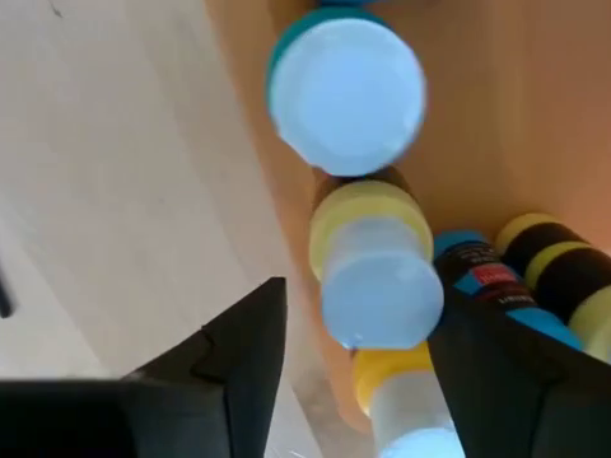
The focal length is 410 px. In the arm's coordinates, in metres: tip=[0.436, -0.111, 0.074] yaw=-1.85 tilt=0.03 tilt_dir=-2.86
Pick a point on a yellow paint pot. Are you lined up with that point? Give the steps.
Yellow paint pot: at (376, 275)
Spot straight below the gripper: (360, 296)
Error right in the image: about 0.001 m
Error up in the image: about 0.016 m
Image right, in the arm's axes = (cos(yaw), sin(yaw)) = (cos(-1.85), sin(-1.85)) = (-0.276, -0.961)
Image up, in the arm's axes = (-sin(yaw), cos(yaw)) = (0.961, -0.276)
Move = error right * image right + error up * image up = 0.001 * (-0.276, -0.961) + 0.016 * (0.961, -0.276) = (0.015, -0.005) m
Goal = tip + move = (0.436, -0.111) + (0.015, -0.005) = (0.451, -0.116) m
Length of the move = sqrt(0.015^2 + (-0.005)^2) = 0.016 m
Lined up (within 0.02 m)? 0.016 < 0.02, so yes
